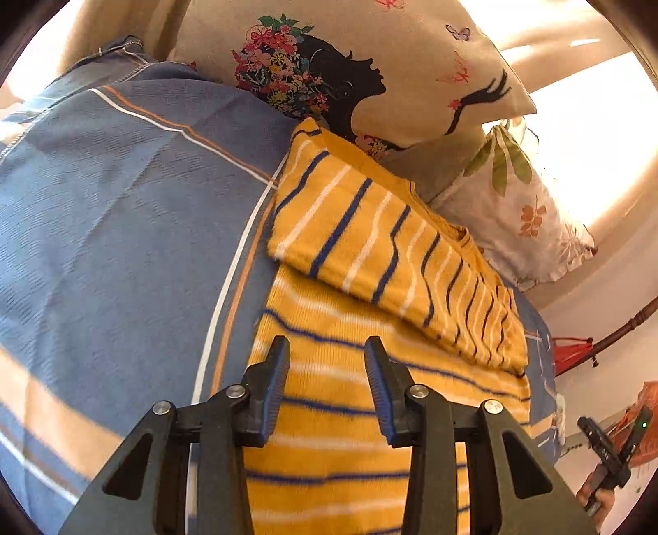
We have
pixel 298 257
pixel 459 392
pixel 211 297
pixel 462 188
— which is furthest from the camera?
pixel 462 188

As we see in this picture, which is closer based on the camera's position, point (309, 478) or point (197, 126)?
point (309, 478)

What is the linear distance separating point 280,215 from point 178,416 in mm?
129

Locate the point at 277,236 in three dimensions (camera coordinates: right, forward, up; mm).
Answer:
(-31, 151, 24)

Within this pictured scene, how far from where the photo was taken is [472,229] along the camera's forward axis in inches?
15.90

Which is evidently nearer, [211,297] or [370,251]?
[211,297]

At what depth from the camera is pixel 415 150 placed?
0.361 metres

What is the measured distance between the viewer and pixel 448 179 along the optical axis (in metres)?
0.361

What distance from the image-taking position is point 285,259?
14.7 centimetres

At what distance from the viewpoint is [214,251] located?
0.442 feet

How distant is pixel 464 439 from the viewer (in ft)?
0.207

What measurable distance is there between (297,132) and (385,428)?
0.764ft

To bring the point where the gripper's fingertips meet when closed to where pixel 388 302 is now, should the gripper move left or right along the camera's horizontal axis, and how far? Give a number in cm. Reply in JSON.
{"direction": "right", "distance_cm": 4.0}

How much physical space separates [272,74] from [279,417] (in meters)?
0.288

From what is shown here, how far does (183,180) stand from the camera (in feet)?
0.463

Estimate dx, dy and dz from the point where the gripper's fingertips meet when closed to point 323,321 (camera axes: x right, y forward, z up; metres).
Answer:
(-0.002, 0.018, 0.008)

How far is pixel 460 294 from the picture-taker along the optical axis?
23.0cm

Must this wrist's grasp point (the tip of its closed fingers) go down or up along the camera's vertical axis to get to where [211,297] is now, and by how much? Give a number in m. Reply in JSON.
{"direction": "up", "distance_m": 0.024}

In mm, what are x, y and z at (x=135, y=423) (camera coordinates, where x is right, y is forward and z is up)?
(-80, 69, -62)

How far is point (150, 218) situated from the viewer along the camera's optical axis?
117 mm

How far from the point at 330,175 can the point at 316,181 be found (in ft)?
0.044

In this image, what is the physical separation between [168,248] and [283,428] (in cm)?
11.0

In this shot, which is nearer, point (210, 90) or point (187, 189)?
point (187, 189)

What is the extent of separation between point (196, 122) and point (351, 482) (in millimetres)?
275

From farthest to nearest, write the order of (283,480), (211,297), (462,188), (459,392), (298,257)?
(462,188) → (459,392) → (298,257) → (211,297) → (283,480)

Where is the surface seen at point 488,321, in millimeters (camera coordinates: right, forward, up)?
(189, 249, -53)

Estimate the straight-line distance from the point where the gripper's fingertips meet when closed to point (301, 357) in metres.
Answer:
0.016
